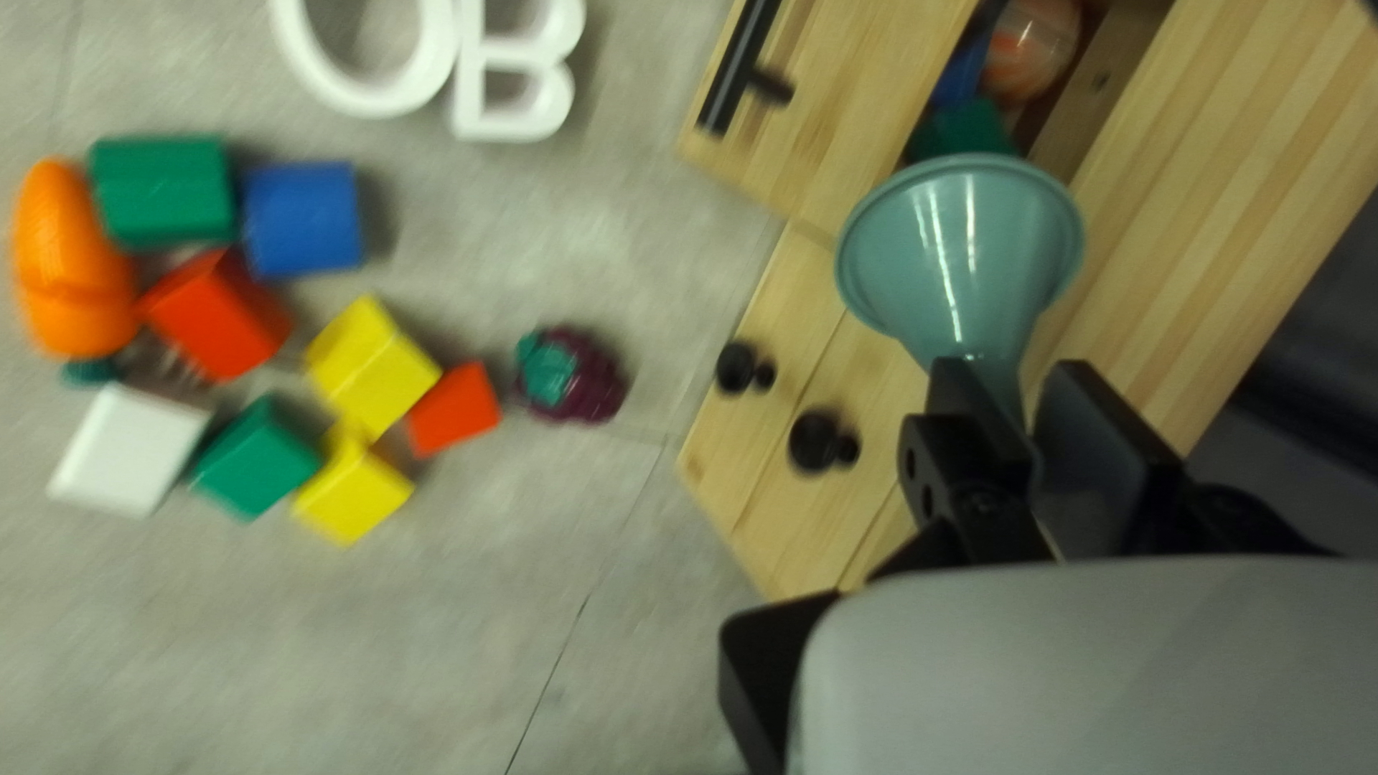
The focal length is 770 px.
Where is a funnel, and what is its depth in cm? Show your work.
Position in the image: (959, 236)
Edges: (913, 357), (1023, 161)
Size in pixels = √((1023 − 913)² + (357 − 161)²) = 225 px
Real size ≈ 4.7 cm
Depth = focal length × real size ÷ size in pixels = 770 × 4.7 ÷ 225 = 16.1 cm
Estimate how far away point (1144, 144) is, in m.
0.286
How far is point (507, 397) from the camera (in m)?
0.411
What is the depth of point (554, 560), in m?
0.477
